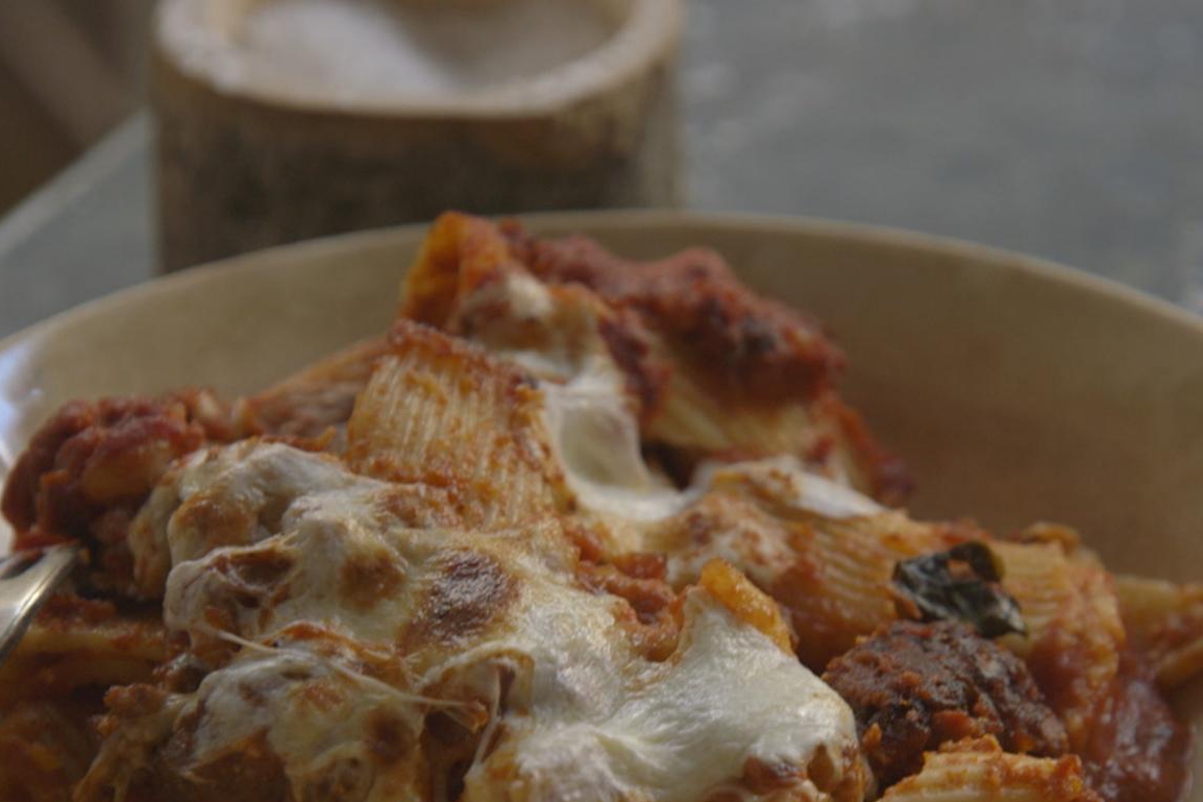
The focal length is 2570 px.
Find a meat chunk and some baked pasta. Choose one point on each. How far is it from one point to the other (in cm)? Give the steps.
Meat chunk: pixel (940, 696), depth ≈ 35.4 cm
Baked pasta: pixel (583, 701), depth ≈ 33.4 cm
Offset in the image plane ≈ 5.0 cm
Depth offset = 35.4 - 33.4 = 2.0 cm
Distance = sqrt(offset in the image plane^2 + depth offset^2) = sqrt(5.0^2 + 2.0^2) = 5.4 cm
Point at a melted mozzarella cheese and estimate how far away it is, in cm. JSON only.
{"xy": [378, 665], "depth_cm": 33.8}
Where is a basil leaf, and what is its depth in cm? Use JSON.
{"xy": [959, 589], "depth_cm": 38.8}
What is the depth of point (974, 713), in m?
0.360
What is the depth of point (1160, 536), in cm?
43.7
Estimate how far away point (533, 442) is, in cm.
38.8
